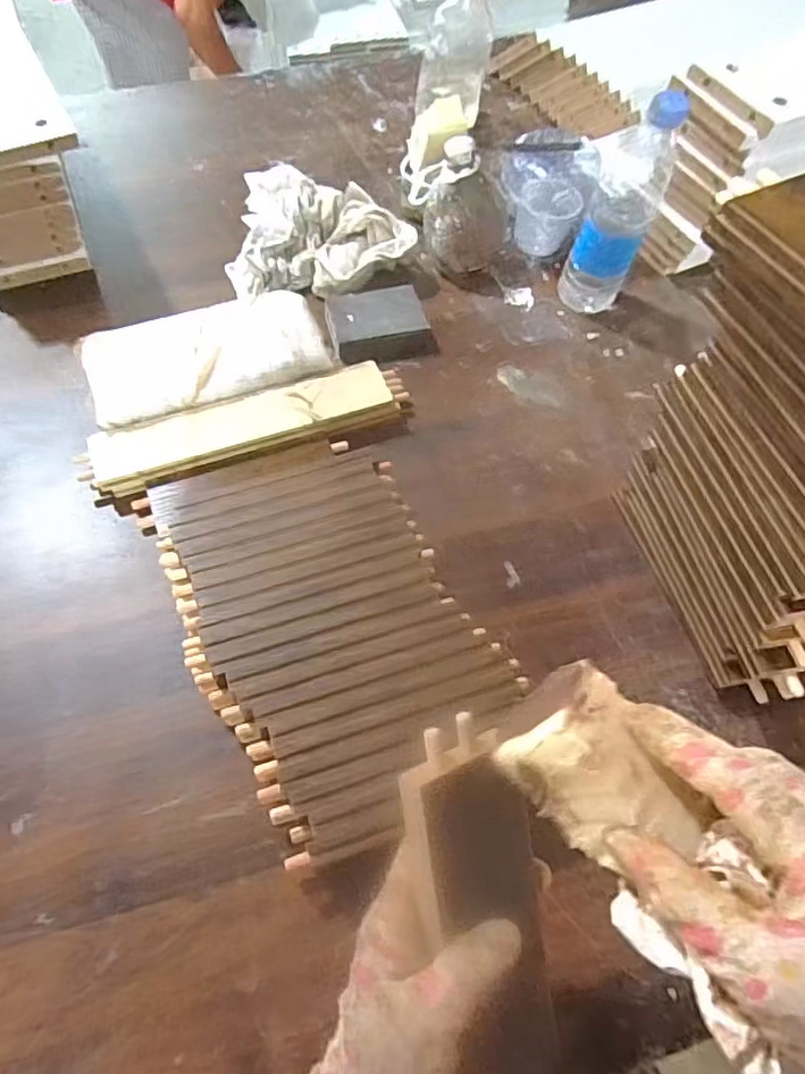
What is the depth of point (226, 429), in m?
0.594
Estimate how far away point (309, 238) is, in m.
0.704
